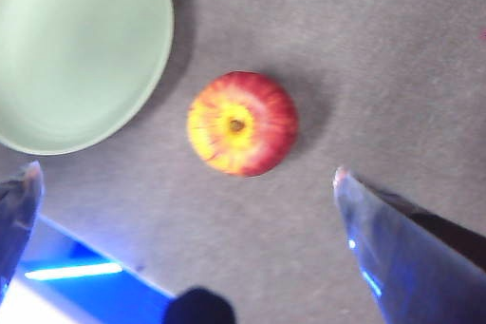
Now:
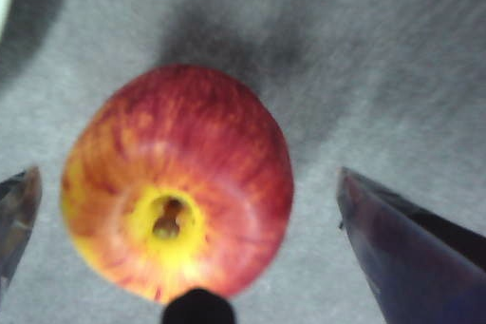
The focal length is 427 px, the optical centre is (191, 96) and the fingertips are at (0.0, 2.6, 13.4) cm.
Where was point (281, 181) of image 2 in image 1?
[285, 99]
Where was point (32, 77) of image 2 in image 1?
[169, 104]
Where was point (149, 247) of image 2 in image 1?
[227, 137]
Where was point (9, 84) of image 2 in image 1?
[157, 108]
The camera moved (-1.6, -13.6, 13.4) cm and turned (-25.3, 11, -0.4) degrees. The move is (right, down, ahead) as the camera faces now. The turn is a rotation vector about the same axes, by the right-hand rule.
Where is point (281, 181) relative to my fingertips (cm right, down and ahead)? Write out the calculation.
Same point in image 1: (285, 99)
Lens distortion: small
Corrected for the turn = (285, 99) rotated by (25.3, -11, 0.4) degrees = (206, -100)
Shift in y = -100 - 181 = -281 px
Pixels from centre = -100 - 96 = -196 px
Depth = (focal length * move down - pixels from centre * move ahead) / shift = (427 * (-13.6) - (-196) * 13.4) / (-281) = (-5807.2 - (-2626.4)) / (-281) = -3180.8 / (-281) = 11.3 cm
Right of the camera = (x - centre x) * depth / focal length = (281 - 191) * 11.3 / 427 = 2.4 cm
Down from the camera = (y - centre y) * depth / focal length = (181 - 96) * 11.3 / 427 = 2.2 cm
Offset = (right, down, depth) - fingertips = (2.4, 2.2, 11.3) - (0.0, 2.6, 13.4) = (2.4, -0.4, -2.1) cm
Is that point where the fingertips would close? maybe
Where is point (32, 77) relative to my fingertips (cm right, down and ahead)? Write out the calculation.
Same point in image 1: (169, 104)
Lens distortion: small
Corrected for the turn = (169, 104) rotated by (25.3, -11, 0.4) degrees = (78, -100)
Shift in y = -100 - 77 = -177 px
Pixels from centre = -100 - 96 = -196 px
Depth = (focal length * move down - pixels from centre * move ahead) / shift = (427 * (-13.6) - (-196) * 13.4) / (-177) = (-5807.2 - (-2626.4)) / (-177) = -3180.8 / (-177) = 18.0 cm
Right of the camera = (x - centre x) * depth / focal length = (32 - 191) * 18.0 / 427 = -6.7 cm
Down from the camera = (y - centre y) * depth / focal length = (77 - 96) * 18.0 / 427 = -0.8 cm
Offset = (right, down, depth) - fingertips = (-6.7, -0.8, 18.0) - (0.0, 2.6, 13.4) = (-6.7, -3.4, 4.6) cm
Is that point where the fingertips would close? no
